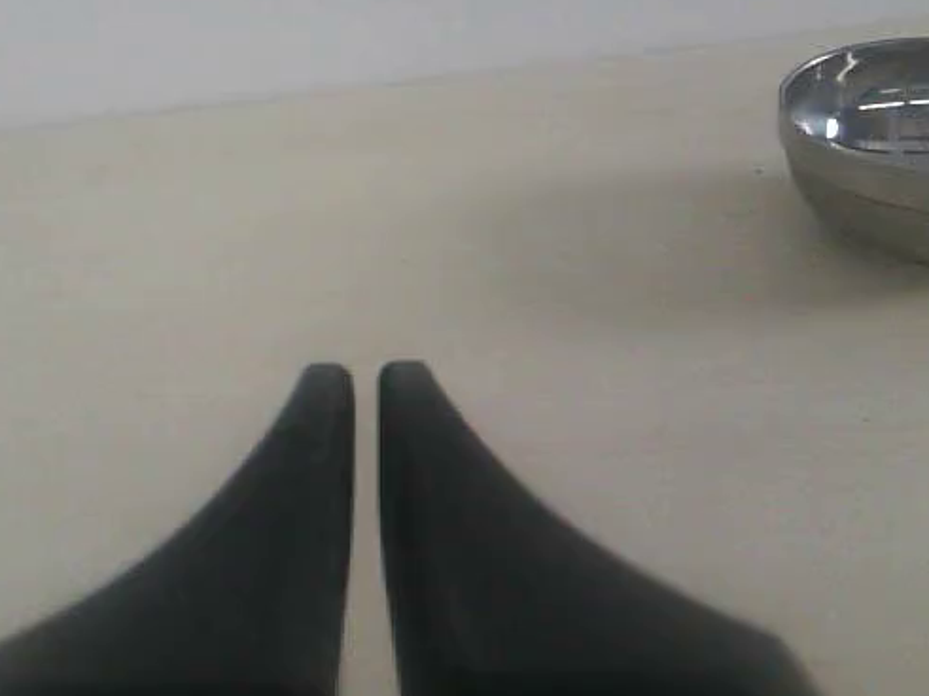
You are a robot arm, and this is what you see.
- fingertips → the smooth steel bowl at <876, 118>: 0.435 m
